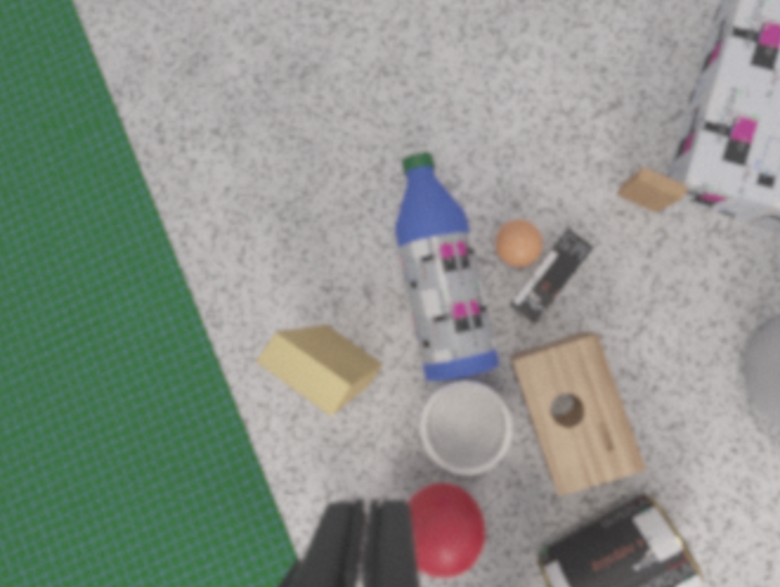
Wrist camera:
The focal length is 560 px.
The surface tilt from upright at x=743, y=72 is 90°.
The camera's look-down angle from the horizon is 82°.
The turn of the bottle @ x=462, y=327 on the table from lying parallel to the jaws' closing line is 80°.
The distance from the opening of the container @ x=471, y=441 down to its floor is 27 millimeters.
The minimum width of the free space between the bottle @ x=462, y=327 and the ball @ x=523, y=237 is 20 millimeters.
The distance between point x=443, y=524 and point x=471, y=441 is 83 millimeters.
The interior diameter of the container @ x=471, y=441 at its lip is 70 millimeters.
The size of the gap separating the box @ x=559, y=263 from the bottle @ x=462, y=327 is 22 millimeters.
